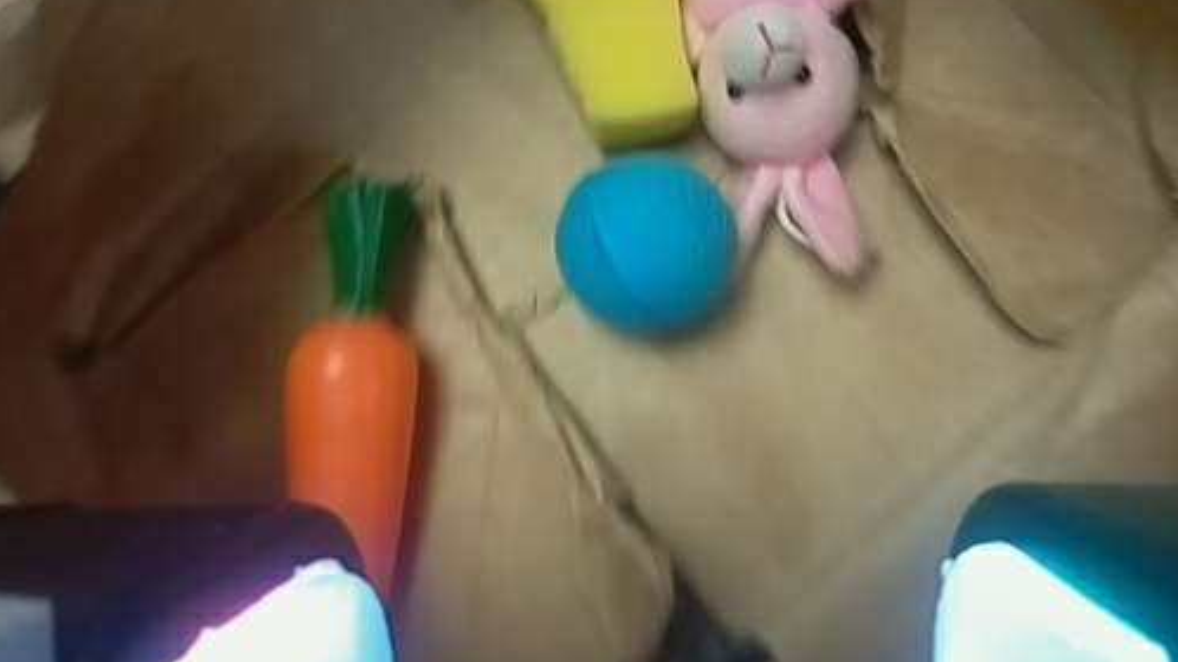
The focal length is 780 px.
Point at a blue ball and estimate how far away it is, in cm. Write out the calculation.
Position in the image: (651, 247)
Edge pixels: (646, 154), (646, 336)
Span in pixels = 336 - 154 = 182 px
True span ≈ 4.0 cm
Depth = focal length * true span / span in pixels = 780 * 4.0 / 182 = 17.1 cm
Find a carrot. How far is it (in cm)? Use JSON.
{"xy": [353, 414], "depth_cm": 17.3}
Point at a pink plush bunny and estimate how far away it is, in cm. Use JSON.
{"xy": [774, 57], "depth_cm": 16.3}
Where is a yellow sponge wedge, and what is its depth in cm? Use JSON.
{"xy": [602, 15], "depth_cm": 17.9}
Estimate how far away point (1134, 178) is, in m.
0.192
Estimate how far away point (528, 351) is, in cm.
19.7
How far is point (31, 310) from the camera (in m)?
0.164
